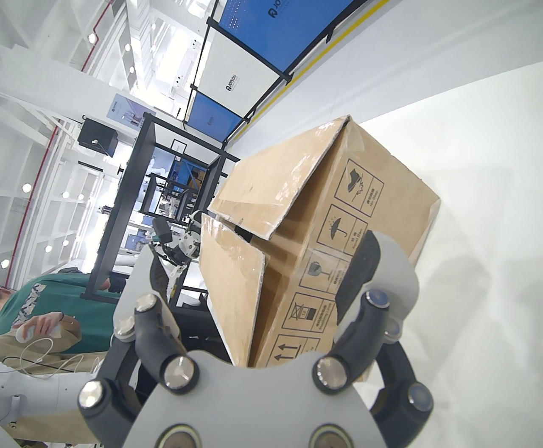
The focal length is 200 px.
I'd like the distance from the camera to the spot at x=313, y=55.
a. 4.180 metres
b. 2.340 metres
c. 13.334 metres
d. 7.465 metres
b. 2.340 metres
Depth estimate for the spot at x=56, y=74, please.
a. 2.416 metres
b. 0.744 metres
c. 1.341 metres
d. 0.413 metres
a. 2.416 metres
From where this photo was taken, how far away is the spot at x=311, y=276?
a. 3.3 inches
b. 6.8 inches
b. 6.8 inches
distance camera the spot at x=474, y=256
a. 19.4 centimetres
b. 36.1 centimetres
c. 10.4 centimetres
a. 19.4 centimetres
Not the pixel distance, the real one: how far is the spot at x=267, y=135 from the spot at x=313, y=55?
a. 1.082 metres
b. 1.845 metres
a. 1.082 metres
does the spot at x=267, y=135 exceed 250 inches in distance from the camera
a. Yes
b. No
b. No
